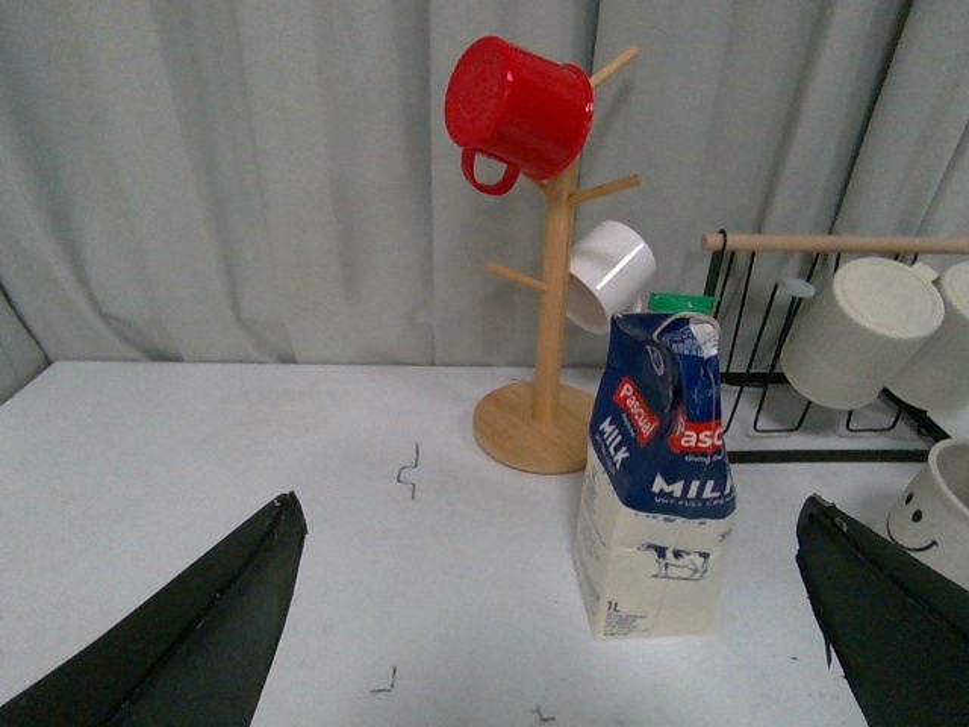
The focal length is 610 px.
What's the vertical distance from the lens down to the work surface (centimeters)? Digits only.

33.3

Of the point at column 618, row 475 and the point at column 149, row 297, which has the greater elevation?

point at column 618, row 475

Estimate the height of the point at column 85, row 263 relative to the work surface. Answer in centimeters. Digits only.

11.8

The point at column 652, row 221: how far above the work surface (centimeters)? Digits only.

16.9

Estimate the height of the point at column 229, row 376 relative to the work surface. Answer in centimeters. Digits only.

0.0

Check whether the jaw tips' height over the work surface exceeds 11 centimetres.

yes

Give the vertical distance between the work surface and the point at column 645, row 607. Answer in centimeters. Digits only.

3.2

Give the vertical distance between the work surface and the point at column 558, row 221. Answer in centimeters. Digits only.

19.6

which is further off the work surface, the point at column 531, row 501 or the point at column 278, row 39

point at column 278, row 39

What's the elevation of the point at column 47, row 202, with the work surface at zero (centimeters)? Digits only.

17.7

